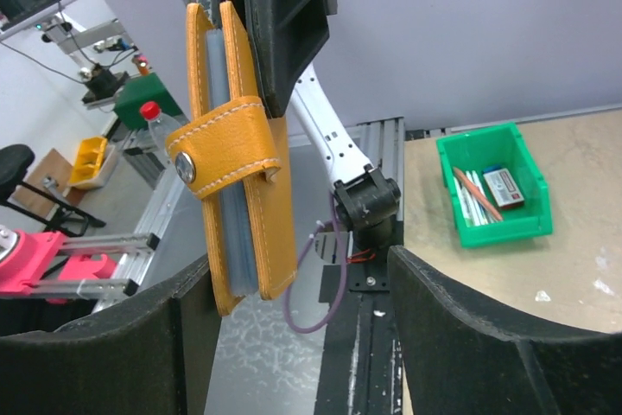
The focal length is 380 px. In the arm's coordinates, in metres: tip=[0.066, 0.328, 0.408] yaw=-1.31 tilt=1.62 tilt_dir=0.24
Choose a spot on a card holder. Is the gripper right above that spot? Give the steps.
Card holder: pixel (232, 142)
Spot straight below the gripper: (307, 251)
Offset right in the picture ≈ 0.000 m
Offset up in the picture ≈ -0.004 m
Picture right, in the arm's axes = (cos(yaw), sin(yaw)) = (cos(-1.31), sin(-1.31)) = (0.258, -0.966)
Picture up, in the arm's axes = (-sin(yaw), cos(yaw)) = (0.966, 0.258)
Move = offset right × picture right + offset up × picture up = 0.000 × (0.258, -0.966) + (-0.004) × (0.966, 0.258) = (-0.004, -0.001) m
Target = tip + move = (0.066, 0.328) + (-0.004, -0.001) = (0.062, 0.327) m
Length of the move = √((-0.004)² + (-0.001)²) = 0.004 m
Lined up (within 0.02 m)? 0.004 < 0.02, so yes
